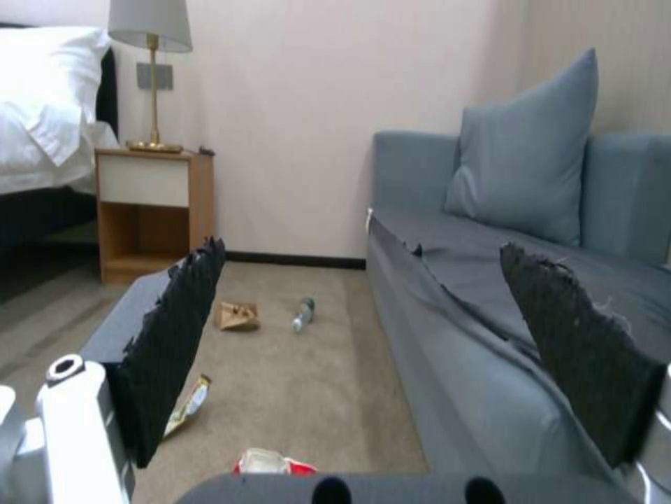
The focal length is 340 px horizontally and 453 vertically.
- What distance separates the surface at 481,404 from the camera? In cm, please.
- The surface at 481,404 sits about 46.6 centimeters away.
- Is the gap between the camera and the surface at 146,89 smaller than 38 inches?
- No
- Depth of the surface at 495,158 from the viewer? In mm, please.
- Roughly 1383 millimeters from the viewpoint.
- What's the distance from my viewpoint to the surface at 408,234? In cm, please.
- I'd say 105.7 centimeters.
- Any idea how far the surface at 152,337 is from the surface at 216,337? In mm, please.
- Close to 1141 millimeters.
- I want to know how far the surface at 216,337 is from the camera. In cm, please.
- Its depth is about 114.8 centimeters.
